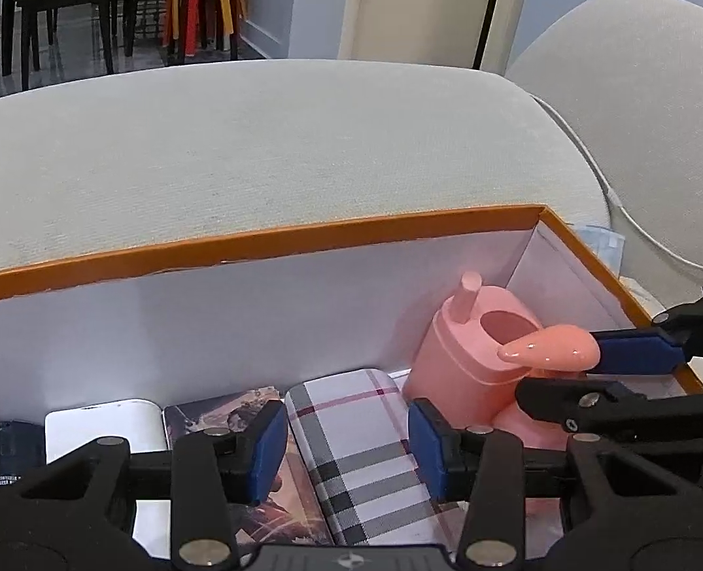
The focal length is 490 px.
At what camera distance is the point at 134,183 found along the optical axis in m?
0.28

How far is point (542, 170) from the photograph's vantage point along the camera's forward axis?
1.319ft

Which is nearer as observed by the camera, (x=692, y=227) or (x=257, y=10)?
(x=692, y=227)

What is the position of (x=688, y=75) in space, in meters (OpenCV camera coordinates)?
(0.305, -0.193, 0.335)

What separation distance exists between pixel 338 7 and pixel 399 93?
1365 millimetres

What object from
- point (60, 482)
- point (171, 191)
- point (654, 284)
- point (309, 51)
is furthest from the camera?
point (309, 51)

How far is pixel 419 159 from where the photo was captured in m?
0.36

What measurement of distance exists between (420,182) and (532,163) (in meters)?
0.13

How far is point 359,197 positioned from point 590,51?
32.4 cm

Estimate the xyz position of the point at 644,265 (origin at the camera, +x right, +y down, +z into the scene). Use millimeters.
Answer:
(264, -20, 383)

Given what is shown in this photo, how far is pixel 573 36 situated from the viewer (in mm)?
438

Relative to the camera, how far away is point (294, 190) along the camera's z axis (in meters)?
0.31

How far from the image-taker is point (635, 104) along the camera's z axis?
0.38 metres

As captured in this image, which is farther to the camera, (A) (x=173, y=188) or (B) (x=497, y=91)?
(B) (x=497, y=91)

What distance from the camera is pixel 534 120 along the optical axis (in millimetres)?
445

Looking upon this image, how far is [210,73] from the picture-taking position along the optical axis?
1.168 ft

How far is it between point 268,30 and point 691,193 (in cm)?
171.9

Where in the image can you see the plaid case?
(357, 446)
